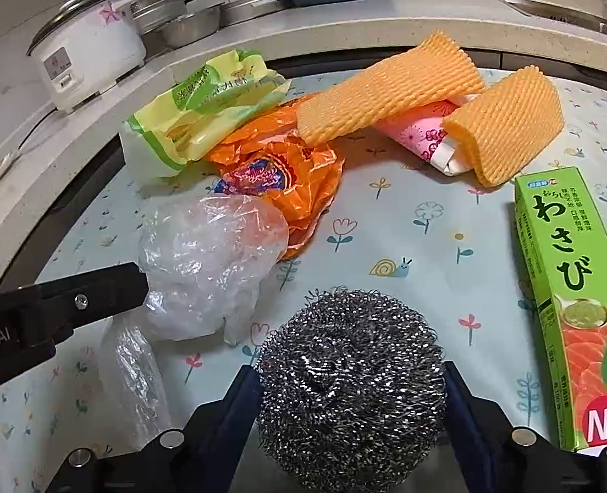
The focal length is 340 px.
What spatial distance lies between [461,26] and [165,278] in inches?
17.02

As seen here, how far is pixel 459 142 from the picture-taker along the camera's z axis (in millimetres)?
188

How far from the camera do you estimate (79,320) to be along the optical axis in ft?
0.33

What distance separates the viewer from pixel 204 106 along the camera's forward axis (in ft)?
0.87

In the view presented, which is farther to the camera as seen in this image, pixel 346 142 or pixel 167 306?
pixel 346 142

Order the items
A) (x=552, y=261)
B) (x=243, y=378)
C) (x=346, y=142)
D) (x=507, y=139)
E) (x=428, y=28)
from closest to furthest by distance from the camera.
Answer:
1. (x=243, y=378)
2. (x=552, y=261)
3. (x=507, y=139)
4. (x=346, y=142)
5. (x=428, y=28)

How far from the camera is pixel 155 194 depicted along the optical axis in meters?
0.31

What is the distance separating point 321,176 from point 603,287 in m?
0.16

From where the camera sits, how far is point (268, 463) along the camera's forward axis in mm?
117

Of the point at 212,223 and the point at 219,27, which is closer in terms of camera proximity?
the point at 212,223

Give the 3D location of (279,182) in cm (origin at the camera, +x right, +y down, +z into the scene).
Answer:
(-1.7, -4.4, 23.4)

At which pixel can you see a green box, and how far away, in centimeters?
(583, 313), 9.9 centimeters

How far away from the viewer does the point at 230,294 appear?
13.7cm

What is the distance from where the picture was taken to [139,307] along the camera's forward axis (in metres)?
0.13

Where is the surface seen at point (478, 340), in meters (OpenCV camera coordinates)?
(0.075, 0.040, 0.130)

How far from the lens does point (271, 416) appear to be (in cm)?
9.9

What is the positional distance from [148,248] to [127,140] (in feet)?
0.61

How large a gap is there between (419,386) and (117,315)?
0.390 feet
